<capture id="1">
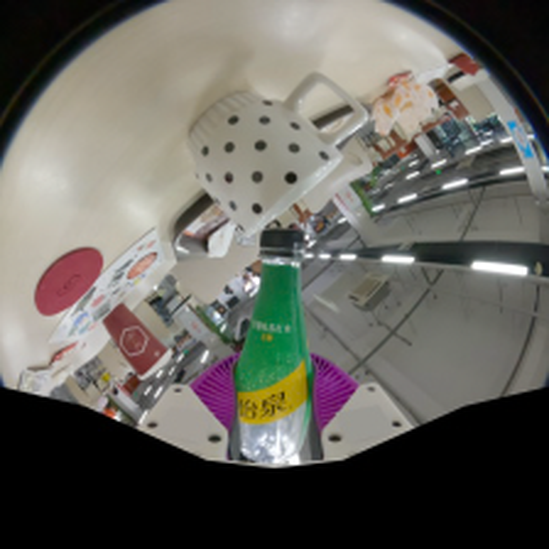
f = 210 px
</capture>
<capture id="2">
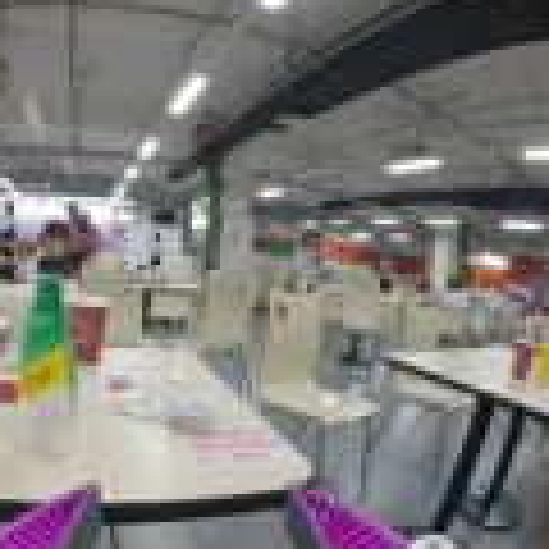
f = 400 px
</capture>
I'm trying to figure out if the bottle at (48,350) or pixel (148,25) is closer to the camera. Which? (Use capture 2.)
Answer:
The bottle at (48,350).
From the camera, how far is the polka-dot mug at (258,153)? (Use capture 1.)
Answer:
Roughly 0.106 m.
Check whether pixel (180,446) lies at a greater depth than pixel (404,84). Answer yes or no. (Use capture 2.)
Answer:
No.
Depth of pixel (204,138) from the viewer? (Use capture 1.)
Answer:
Roughly 0.112 m.
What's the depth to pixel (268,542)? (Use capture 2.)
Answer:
Roughly 1.235 m.
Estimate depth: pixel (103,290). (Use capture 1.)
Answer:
Roughly 0.203 m.
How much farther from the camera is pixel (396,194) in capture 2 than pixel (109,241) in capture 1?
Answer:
8.404 m.
